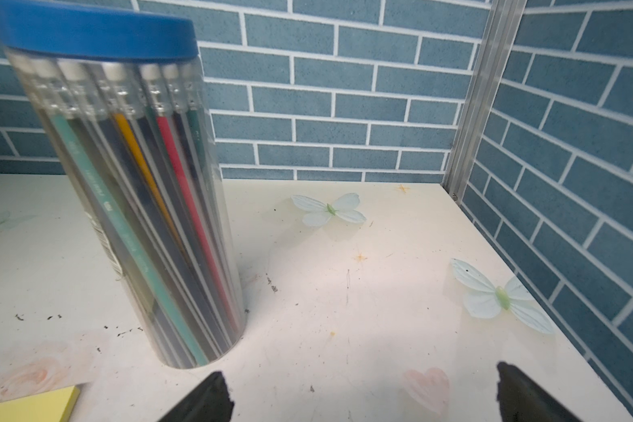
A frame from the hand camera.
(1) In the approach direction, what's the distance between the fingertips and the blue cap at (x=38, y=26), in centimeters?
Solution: 5.2 cm
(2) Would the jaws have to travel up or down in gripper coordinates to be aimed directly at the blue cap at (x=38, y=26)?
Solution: up
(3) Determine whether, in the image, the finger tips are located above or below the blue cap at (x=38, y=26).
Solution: below
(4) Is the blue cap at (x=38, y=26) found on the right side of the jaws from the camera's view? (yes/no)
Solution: no
